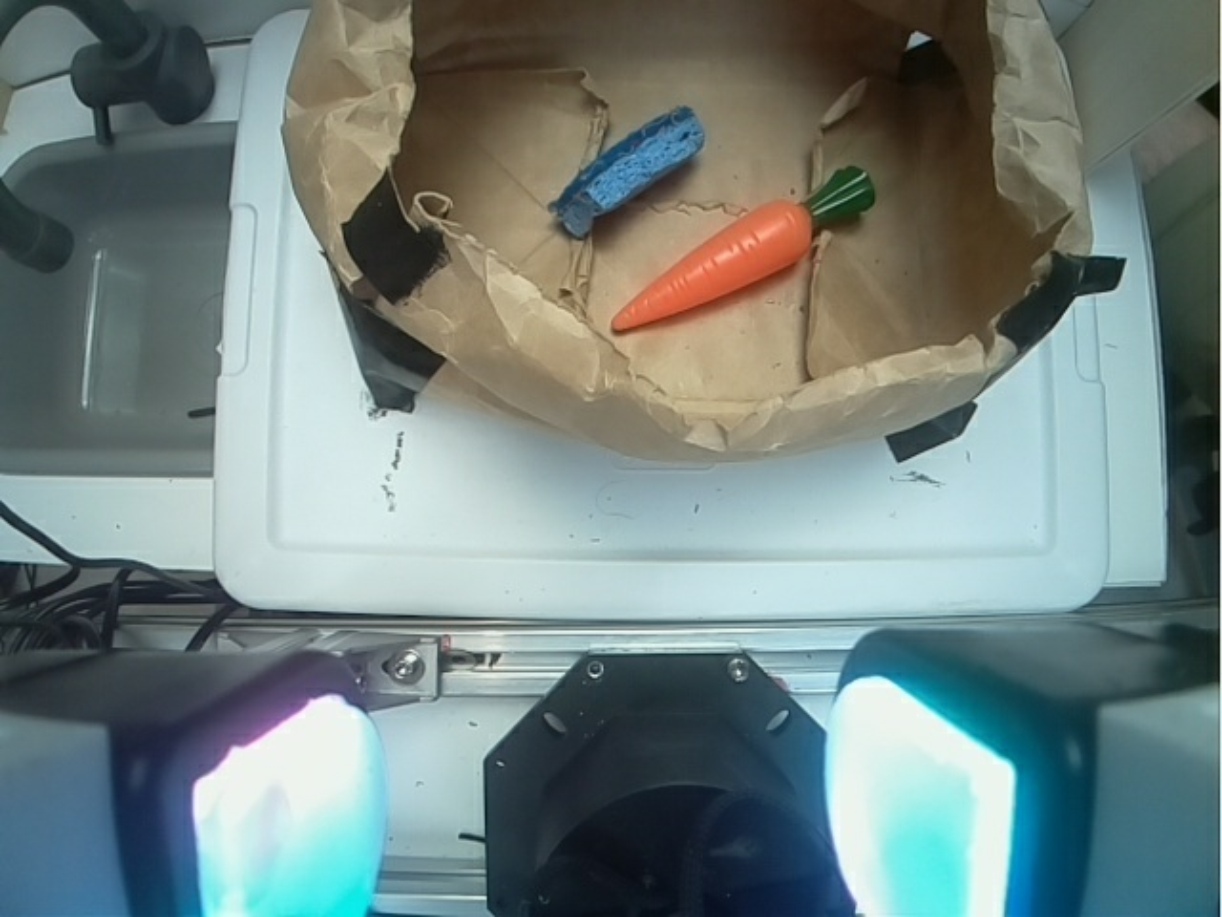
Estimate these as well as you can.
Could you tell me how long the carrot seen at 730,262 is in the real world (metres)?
End to end, the carrot seen at 730,262 spans about 0.124m.

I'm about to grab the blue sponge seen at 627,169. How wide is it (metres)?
The real-world width of the blue sponge seen at 627,169 is close to 0.021m.

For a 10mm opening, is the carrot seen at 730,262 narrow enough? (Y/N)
N

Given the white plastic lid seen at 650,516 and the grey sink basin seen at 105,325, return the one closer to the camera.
Of the white plastic lid seen at 650,516 and the grey sink basin seen at 105,325, the one in front from the camera's view is the white plastic lid.

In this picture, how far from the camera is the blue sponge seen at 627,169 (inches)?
Seen from the camera, the blue sponge seen at 627,169 lies at a depth of 10.1in.

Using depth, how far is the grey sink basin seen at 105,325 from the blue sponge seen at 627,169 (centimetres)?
Between the grey sink basin seen at 105,325 and the blue sponge seen at 627,169, the distance is 28.8cm.

